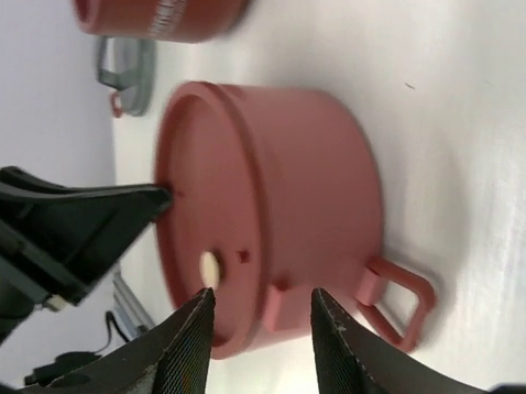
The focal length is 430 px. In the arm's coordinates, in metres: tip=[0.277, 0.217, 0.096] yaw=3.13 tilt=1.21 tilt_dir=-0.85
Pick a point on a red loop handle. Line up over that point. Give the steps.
Red loop handle: at (382, 267)
Going straight down, the gripper lands at: (415, 274)
Offset right in the image ~ -0.017 m
Offset up in the image ~ 0.000 m
Image right, in the arm's axes = (cos(yaw), sin(yaw)) = (cos(3.13), sin(3.13)) = (-1.000, 0.012)
Image up, in the arm's axes = (-sin(yaw), cos(yaw)) = (-0.012, -1.000)
Move = offset right * image right + offset up * image up = -0.017 * (-1.000, 0.012) + 0.000 * (-0.012, -1.000) = (0.017, 0.000) m
New position = tip + move = (0.277, 0.217) + (0.017, 0.000) = (0.294, 0.217) m
Distance to move = sqrt(0.017**2 + 0.000**2) = 0.017 m
Already lined up (within 0.02 m)? 0.017 < 0.02, so yes
